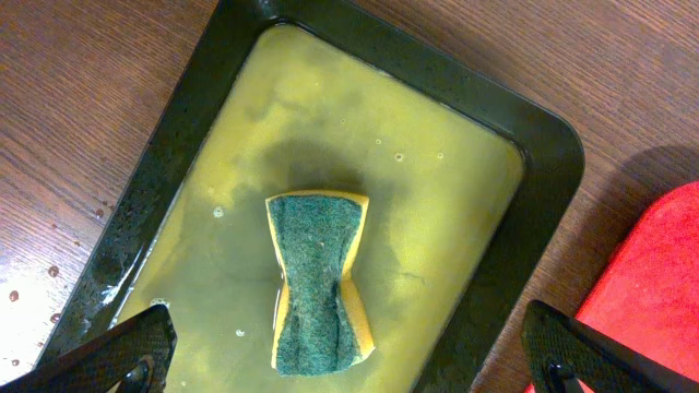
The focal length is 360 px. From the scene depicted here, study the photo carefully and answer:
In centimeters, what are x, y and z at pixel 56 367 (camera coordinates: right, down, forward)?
(-5.3, 3.0, 6.3)

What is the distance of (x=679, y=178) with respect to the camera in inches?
8.38

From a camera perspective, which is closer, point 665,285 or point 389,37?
point 389,37

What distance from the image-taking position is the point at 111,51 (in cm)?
20.2

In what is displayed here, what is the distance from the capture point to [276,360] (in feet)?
0.593

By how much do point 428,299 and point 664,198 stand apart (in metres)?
0.142

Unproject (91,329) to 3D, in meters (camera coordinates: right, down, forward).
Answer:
(-0.137, 0.069, 0.185)

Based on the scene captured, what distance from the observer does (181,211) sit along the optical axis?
0.202 meters

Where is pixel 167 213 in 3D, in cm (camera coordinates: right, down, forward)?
(-10.4, 0.9, 20.1)

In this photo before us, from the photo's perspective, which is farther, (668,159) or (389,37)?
(668,159)

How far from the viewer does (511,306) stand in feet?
0.574

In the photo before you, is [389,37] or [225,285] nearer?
[389,37]

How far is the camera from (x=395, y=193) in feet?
0.676

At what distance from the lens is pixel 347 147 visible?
0.672 ft

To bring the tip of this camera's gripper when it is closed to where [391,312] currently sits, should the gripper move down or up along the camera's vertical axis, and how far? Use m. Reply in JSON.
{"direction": "down", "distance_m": 0.034}

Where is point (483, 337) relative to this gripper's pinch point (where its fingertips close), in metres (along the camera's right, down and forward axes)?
(0.070, 0.039, 0.088)

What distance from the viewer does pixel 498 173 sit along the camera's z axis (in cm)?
20.8

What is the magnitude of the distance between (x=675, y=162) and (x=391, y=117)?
17.5 centimetres

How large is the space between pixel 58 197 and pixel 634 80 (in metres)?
0.346

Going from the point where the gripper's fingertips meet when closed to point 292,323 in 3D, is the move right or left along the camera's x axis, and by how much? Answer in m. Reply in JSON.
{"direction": "left", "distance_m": 0.029}

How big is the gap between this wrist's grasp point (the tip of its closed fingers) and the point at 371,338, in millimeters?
115

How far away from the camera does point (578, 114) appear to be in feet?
0.689

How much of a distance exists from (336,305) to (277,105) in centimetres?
11.6

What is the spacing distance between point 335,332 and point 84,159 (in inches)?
6.79

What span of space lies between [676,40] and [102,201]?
35.2 cm
